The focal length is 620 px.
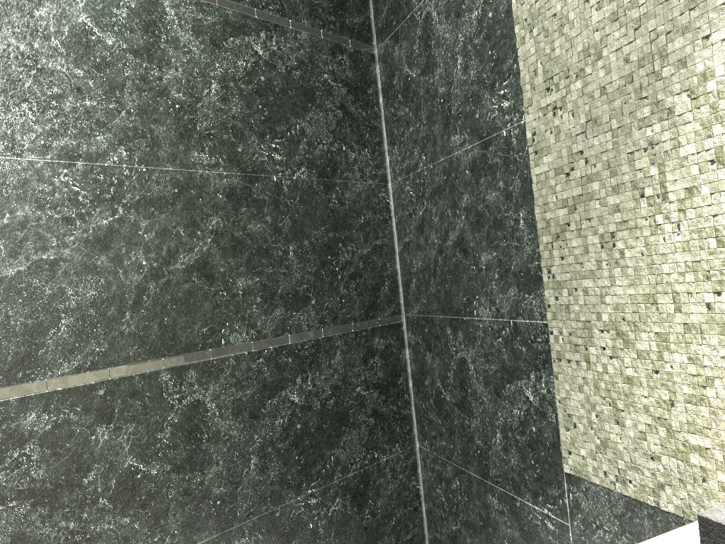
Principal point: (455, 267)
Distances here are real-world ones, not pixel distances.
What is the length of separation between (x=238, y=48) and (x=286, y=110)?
0.82 ft

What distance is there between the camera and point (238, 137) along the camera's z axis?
2.03m

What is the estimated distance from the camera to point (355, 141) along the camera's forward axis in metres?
2.46

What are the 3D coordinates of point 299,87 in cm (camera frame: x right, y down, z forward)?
(-57, -65, 225)

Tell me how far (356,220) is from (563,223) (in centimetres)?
108

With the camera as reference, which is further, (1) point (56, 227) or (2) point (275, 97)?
(2) point (275, 97)

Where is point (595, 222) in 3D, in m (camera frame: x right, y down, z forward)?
(0.33, -0.11, 1.46)

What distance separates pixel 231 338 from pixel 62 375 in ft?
1.59

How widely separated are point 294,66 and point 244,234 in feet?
2.19

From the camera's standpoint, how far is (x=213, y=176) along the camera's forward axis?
1.94 meters

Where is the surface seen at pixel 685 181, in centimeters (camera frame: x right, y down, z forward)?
(45, -17, 121)

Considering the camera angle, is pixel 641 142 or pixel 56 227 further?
pixel 56 227

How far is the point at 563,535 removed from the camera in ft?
5.56

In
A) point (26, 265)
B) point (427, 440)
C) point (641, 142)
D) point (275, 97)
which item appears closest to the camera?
point (641, 142)

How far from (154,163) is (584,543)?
1.59 metres

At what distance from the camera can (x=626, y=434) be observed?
1425 millimetres

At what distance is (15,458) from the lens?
4.80 feet

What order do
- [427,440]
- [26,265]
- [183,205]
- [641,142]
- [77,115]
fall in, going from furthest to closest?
1. [427,440]
2. [183,205]
3. [77,115]
4. [26,265]
5. [641,142]

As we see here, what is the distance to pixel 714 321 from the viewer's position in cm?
118

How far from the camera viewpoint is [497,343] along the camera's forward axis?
192 cm

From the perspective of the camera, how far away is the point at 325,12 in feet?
7.82

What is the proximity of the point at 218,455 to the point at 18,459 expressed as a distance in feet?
1.73

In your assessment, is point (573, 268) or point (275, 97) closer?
point (573, 268)
